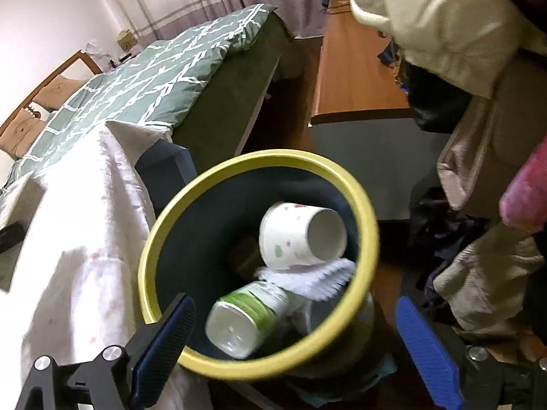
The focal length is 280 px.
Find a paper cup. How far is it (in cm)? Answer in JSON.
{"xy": [298, 234], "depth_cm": 26.5}
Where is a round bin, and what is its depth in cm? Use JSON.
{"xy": [221, 206], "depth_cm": 32.0}
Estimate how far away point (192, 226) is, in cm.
30.6
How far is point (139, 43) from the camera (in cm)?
235.5
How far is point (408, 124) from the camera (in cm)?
49.6
